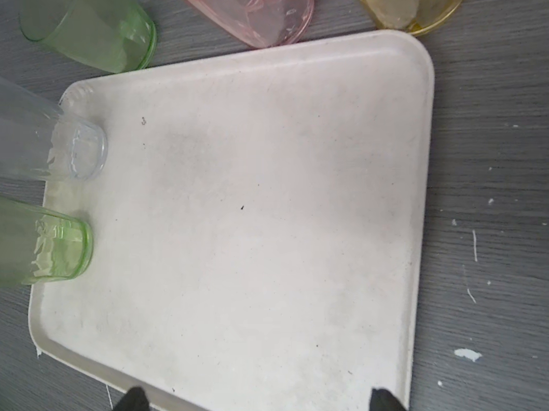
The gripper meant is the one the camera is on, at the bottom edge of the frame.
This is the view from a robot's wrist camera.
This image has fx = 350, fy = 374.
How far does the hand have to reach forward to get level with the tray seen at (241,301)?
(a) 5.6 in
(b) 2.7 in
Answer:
(a) 5.6 in
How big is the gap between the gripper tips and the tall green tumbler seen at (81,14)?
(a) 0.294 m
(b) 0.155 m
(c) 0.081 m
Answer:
(a) 0.294 m
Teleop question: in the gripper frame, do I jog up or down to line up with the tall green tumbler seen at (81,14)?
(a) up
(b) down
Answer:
(a) up
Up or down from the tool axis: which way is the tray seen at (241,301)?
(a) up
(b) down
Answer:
(b) down
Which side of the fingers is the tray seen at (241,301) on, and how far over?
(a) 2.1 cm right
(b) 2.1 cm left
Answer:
(b) 2.1 cm left
